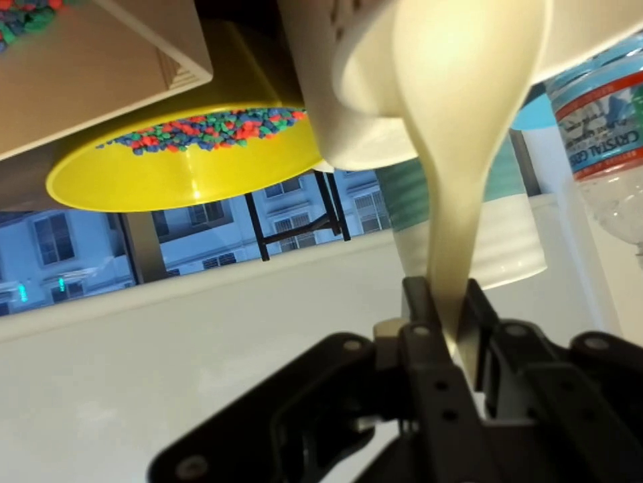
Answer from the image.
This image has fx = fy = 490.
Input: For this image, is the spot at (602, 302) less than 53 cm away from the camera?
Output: No
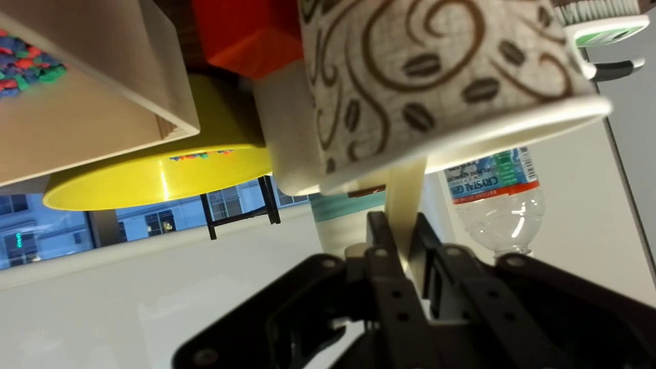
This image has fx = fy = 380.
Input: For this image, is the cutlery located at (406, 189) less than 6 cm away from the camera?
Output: No
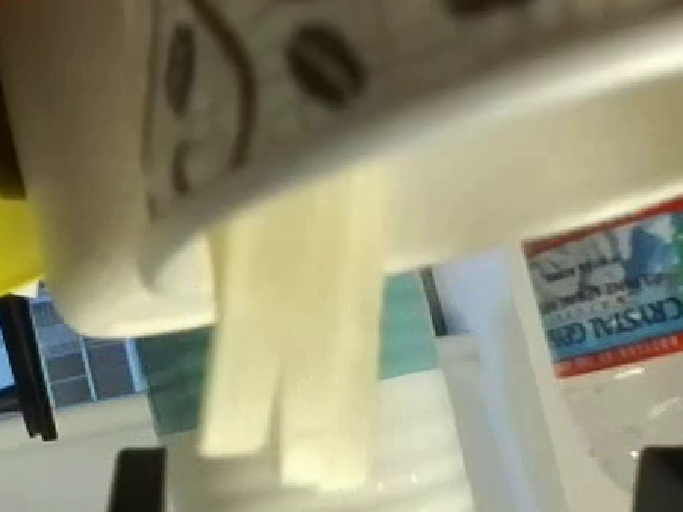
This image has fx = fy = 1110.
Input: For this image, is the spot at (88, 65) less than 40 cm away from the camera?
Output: Yes
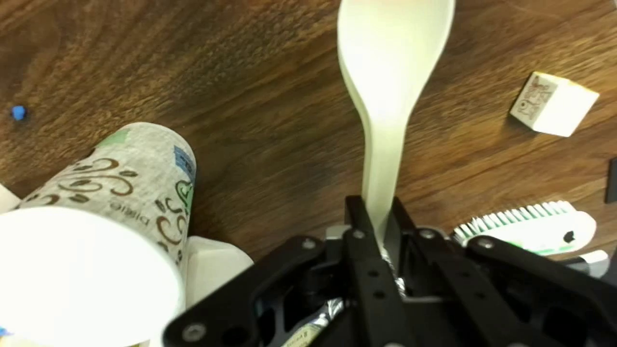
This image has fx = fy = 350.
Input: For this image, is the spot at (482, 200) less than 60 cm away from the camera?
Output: Yes
